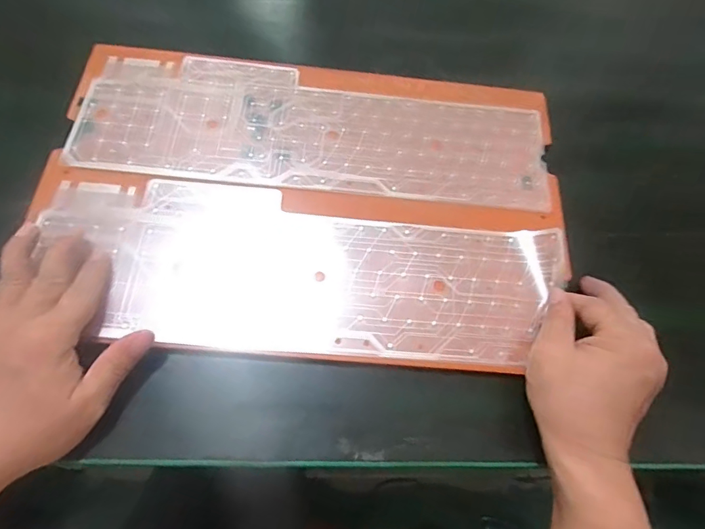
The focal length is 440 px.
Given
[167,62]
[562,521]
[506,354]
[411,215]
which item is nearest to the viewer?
[562,521]

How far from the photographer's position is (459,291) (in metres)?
0.344

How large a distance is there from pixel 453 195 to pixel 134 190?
26.1 centimetres

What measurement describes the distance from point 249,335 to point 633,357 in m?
0.253

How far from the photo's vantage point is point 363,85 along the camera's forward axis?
0.418 meters

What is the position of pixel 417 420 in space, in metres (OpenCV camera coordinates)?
(0.046, 0.112, 0.318)

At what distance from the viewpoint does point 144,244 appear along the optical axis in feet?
1.111

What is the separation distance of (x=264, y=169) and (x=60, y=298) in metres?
0.176

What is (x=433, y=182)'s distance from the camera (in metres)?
0.381

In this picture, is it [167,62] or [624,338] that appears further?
[167,62]

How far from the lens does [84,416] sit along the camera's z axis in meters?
0.275

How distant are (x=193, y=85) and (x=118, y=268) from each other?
0.594 ft

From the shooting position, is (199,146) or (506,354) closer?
(506,354)

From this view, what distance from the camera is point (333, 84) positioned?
41.4cm

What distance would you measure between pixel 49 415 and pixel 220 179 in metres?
0.202

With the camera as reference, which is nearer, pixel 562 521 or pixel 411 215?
pixel 562 521

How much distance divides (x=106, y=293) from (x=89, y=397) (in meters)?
0.074

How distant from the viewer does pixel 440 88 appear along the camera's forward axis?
16.85 inches

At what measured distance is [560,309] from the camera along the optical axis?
1.057 ft

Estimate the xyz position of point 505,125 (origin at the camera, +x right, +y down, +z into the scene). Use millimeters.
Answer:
(141, -129, 410)

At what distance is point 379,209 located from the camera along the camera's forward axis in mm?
369

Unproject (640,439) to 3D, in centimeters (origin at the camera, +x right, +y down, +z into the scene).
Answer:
(22.7, 13.7, 34.8)

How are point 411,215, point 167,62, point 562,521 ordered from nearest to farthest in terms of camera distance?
1. point 562,521
2. point 411,215
3. point 167,62
